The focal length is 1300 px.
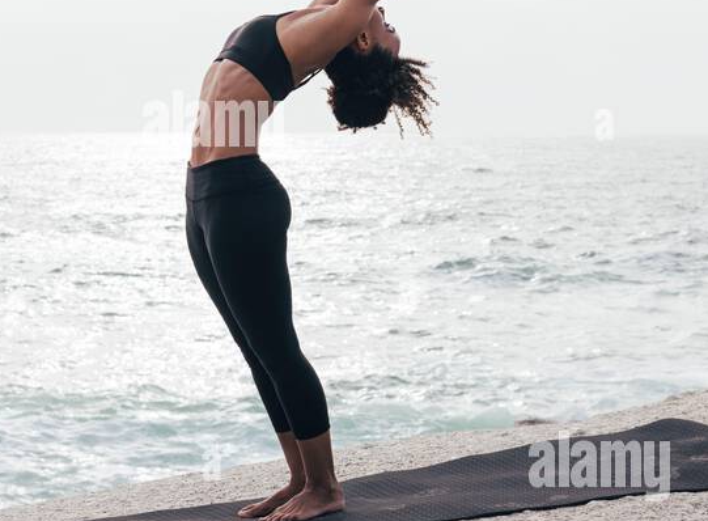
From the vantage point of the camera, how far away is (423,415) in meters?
12.5

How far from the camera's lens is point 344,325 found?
18.5 meters

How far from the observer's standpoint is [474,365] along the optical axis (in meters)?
15.1

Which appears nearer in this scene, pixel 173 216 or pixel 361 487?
pixel 361 487

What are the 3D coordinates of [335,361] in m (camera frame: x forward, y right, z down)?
(15.26, -0.23, 1.17)

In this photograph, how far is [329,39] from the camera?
4.84 meters

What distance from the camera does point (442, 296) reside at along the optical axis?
21469 mm

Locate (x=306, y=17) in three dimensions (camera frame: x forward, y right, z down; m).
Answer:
(4.89, -0.18, -0.92)

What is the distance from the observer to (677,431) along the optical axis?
273 inches

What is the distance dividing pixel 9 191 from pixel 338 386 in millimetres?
46683

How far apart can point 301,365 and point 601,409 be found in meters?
8.34

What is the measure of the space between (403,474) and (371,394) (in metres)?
7.08

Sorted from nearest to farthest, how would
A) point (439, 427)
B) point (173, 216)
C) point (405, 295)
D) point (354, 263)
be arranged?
1. point (439, 427)
2. point (405, 295)
3. point (354, 263)
4. point (173, 216)

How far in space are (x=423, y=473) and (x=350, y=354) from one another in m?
9.62

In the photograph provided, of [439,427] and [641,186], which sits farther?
[641,186]

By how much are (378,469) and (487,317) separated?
12584 millimetres

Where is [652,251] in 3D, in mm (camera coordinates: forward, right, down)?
(28035, 6175, -203)

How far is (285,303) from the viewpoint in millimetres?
4931

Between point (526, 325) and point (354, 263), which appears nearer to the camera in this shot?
point (526, 325)

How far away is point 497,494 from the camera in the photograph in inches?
230

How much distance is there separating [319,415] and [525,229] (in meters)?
30.6

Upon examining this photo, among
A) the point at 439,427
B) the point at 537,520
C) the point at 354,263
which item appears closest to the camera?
the point at 537,520

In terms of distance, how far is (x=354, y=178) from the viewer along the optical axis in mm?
75165
